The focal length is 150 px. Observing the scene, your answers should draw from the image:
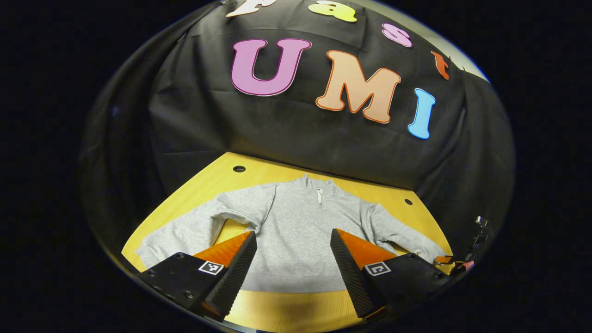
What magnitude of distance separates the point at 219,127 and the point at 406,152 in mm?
874

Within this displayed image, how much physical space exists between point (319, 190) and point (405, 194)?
511mm

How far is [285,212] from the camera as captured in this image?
0.423 m

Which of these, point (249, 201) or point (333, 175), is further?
point (333, 175)

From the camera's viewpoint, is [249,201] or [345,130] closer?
[249,201]

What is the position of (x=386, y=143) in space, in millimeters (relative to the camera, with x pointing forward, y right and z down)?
(549, 396, -133)

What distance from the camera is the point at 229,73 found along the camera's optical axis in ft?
1.448

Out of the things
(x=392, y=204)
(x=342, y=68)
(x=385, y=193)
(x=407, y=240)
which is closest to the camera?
(x=407, y=240)

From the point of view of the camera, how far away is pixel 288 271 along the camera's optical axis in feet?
0.792

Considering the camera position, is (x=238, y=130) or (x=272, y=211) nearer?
(x=272, y=211)

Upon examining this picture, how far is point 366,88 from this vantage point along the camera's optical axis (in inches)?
17.15

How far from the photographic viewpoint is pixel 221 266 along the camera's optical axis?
6.6cm

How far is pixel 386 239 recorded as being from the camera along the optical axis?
32.5 cm

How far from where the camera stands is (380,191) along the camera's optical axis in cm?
61.4

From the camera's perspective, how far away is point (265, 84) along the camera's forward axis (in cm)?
47.1

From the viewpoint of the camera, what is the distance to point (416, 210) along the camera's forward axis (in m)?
0.500

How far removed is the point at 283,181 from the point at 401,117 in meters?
0.579

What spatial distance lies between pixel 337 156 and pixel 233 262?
1.970ft

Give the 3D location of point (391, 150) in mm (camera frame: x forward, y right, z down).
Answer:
(559, 424, -98)

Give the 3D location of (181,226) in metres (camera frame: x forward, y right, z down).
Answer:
(0.272, -0.295, 0.166)

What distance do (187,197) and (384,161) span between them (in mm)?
791

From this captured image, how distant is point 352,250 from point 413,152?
2.278 feet

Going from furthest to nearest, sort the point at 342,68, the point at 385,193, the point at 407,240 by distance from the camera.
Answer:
1. the point at 385,193
2. the point at 342,68
3. the point at 407,240
